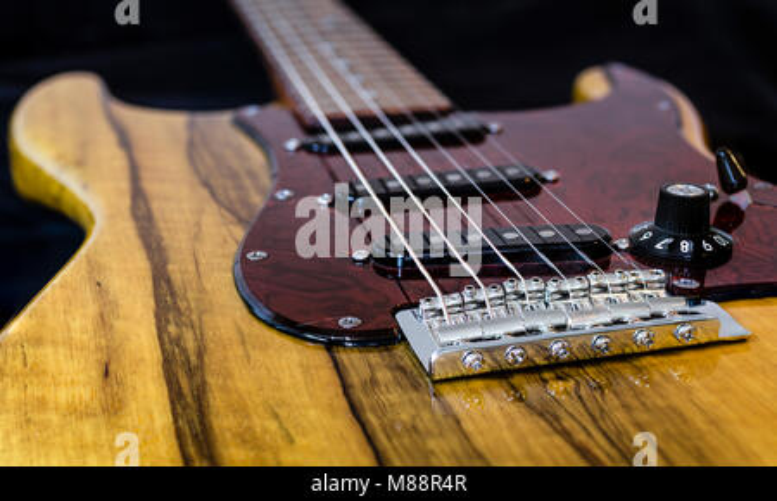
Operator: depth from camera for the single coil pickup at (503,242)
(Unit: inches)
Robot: 13.9 in.
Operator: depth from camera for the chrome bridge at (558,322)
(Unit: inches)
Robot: 12.4 in.
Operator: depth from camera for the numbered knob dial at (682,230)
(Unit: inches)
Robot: 13.5 in.
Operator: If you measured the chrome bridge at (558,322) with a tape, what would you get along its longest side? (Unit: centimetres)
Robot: 8.5 cm.
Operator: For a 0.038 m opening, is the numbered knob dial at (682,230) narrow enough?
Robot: Yes.
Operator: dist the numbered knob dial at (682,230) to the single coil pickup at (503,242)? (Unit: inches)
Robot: 1.9 in.
